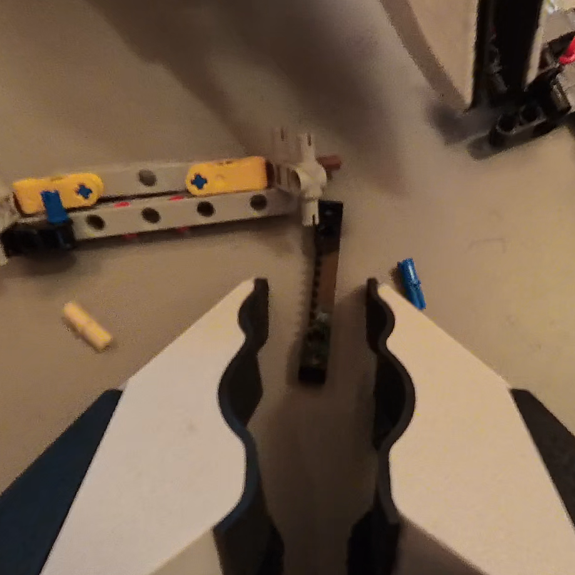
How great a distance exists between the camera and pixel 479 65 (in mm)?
111

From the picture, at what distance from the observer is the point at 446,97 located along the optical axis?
0.12 meters

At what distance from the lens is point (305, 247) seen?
160 mm

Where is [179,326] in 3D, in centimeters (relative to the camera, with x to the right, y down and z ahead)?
(-3.1, 1.3, 15.4)

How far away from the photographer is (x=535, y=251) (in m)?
0.16

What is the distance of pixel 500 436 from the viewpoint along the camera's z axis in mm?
79

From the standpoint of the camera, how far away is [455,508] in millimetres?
67

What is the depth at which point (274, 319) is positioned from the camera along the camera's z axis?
0.504 ft

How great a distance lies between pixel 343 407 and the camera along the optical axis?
0.14m

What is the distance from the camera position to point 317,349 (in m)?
0.14
